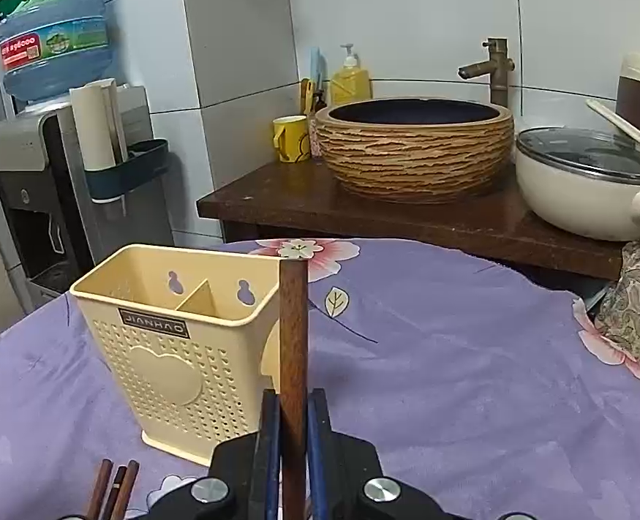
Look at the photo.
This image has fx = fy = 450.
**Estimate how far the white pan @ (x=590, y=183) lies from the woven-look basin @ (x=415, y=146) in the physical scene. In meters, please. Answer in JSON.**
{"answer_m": 0.280}

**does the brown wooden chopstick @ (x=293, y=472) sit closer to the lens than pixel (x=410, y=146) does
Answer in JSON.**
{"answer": true}

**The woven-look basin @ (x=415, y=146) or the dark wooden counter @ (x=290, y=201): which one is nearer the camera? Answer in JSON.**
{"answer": "woven-look basin"}

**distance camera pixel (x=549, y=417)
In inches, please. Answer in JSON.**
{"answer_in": 12.3}

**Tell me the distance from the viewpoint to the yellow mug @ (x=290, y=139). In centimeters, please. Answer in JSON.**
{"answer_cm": 107.4}

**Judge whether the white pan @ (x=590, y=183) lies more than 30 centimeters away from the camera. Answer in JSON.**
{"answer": true}

